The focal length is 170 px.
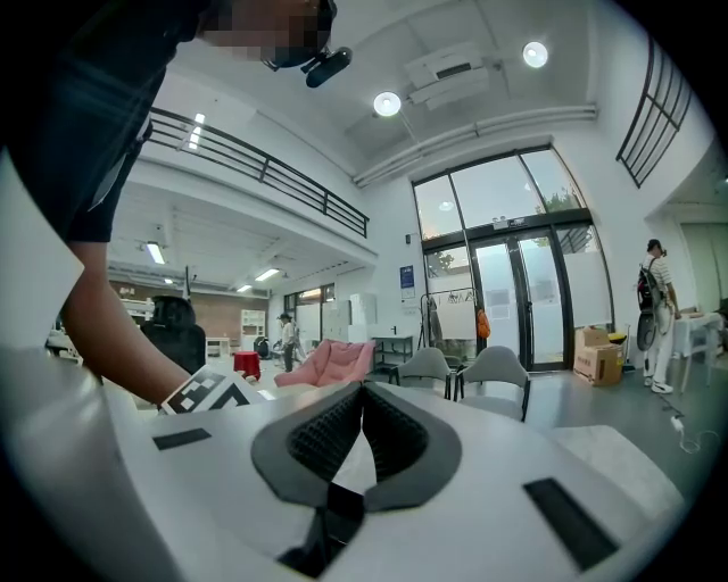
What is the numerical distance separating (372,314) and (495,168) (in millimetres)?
4099

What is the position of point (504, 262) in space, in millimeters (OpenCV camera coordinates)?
(2493, -607, 2547)

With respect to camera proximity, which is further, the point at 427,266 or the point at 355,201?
the point at 355,201

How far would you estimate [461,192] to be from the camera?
9.846 feet

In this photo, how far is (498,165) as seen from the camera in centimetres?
252.1

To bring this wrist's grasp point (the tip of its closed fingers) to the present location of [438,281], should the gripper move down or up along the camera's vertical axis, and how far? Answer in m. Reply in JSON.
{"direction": "up", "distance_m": 0.338}

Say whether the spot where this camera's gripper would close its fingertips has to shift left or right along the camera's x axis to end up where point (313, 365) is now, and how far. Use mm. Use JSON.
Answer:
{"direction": "left", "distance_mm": 488}

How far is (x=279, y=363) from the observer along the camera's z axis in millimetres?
4548

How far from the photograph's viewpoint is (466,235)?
9.503 ft

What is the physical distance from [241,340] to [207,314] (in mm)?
1448

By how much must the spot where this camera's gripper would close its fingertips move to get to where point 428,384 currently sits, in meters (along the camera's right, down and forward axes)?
(1.059, 1.420, 2.465)

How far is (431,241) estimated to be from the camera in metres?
3.272

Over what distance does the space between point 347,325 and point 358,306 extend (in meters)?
0.491

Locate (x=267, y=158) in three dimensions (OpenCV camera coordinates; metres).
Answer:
(-1.498, -2.131, 2.034)

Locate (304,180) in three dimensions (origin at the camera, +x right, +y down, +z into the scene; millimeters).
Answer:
(-1098, -2110, 2689)

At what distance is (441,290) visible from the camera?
3137mm

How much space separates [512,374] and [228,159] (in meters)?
4.054

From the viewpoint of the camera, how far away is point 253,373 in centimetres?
303.6

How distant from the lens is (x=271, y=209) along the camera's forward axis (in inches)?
81.85

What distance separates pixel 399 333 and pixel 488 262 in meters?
2.173

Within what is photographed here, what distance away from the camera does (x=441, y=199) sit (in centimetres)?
323.5

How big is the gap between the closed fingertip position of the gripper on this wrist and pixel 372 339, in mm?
3408

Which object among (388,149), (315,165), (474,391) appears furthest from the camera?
(388,149)

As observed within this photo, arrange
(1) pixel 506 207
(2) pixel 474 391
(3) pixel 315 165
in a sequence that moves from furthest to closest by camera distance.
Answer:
(3) pixel 315 165 → (1) pixel 506 207 → (2) pixel 474 391

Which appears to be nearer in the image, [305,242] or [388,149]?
[305,242]

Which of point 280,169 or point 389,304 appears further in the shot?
point 389,304

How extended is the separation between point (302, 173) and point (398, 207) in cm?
215.9
